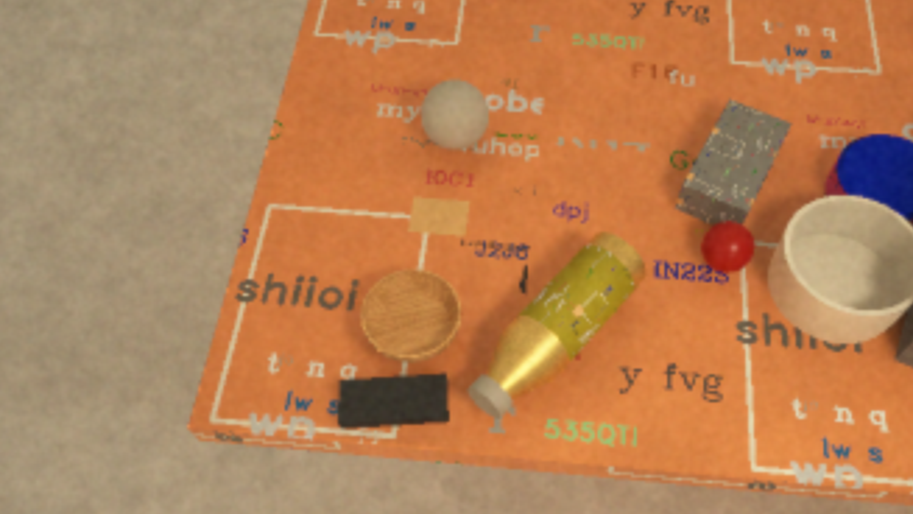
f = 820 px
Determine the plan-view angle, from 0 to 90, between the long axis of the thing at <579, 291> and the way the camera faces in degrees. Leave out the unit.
46
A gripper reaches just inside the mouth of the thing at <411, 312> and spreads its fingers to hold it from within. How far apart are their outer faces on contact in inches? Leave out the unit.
3
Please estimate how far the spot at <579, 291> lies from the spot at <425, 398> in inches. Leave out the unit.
5
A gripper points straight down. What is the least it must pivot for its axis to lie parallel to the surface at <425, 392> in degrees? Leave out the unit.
90
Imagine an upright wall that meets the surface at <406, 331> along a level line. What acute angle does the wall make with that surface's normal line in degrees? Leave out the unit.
0
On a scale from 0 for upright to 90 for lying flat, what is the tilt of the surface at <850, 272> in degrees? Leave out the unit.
90
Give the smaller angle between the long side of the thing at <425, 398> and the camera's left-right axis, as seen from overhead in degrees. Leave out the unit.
2
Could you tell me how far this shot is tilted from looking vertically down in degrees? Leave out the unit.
33
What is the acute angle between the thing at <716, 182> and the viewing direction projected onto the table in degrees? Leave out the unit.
34
